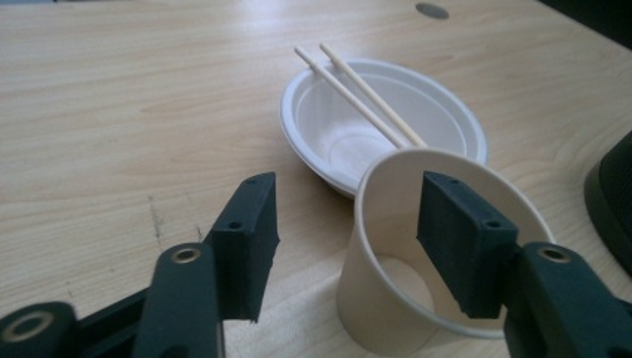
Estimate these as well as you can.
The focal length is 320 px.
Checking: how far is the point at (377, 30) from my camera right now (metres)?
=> Maybe 0.39 m.
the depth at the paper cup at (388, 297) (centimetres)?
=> I'd estimate 10 cm.
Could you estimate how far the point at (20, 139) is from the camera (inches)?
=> It's 8 in away.
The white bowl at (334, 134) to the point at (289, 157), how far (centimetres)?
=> Best guess: 4 cm.
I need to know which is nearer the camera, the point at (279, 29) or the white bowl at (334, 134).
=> The nearer one is the white bowl at (334, 134).
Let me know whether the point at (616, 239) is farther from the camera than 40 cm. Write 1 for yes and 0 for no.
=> 0
